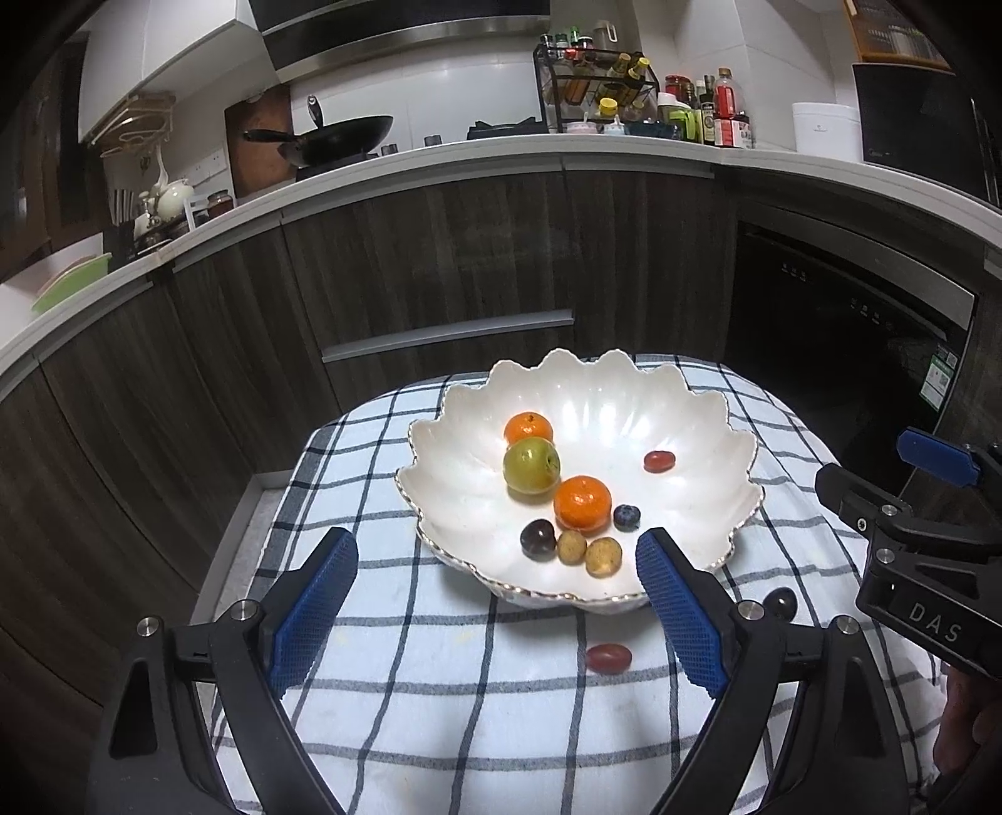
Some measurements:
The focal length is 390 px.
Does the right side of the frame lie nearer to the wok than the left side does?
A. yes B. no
B
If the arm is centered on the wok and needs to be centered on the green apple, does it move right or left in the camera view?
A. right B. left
A
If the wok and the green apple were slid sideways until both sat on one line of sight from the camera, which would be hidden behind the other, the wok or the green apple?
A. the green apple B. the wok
B
